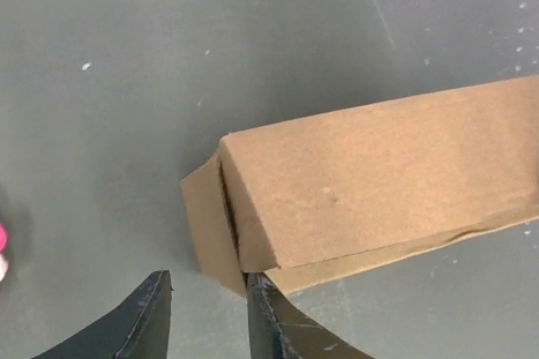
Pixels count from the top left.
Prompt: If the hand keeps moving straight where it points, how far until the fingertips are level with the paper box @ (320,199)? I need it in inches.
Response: 0.6in.

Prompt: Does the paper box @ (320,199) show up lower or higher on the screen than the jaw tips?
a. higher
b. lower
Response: a. higher

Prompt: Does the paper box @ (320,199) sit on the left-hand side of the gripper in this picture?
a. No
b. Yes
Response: a. No

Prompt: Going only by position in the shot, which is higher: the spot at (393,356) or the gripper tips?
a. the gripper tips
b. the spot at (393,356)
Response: a. the gripper tips

